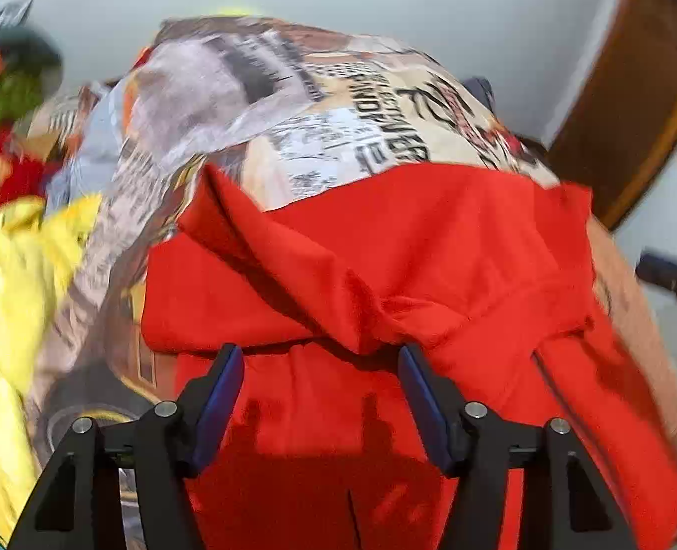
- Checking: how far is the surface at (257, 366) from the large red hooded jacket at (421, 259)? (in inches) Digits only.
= 5.3
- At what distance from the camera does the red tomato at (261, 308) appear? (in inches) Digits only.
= Red tomato not found.
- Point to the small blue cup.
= No small blue cup visible.
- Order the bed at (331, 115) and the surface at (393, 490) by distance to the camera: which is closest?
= surface at (393, 490)
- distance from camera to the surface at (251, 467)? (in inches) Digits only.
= 6.0
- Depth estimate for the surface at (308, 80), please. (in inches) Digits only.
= 17.3
